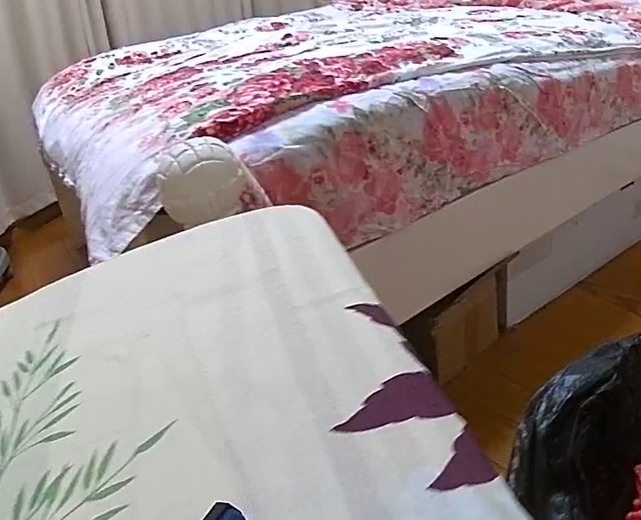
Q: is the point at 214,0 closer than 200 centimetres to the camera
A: No
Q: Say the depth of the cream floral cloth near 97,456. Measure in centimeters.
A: Approx. 21 centimetres
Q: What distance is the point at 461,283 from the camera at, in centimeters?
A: Approx. 96 centimetres
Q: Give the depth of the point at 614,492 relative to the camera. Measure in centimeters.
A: Approx. 28 centimetres
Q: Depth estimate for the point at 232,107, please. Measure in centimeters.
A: Approx. 69 centimetres
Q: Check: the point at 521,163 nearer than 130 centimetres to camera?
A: Yes
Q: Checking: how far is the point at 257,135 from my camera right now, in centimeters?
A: Approx. 67 centimetres
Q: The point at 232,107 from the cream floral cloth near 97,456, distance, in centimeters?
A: Approx. 55 centimetres
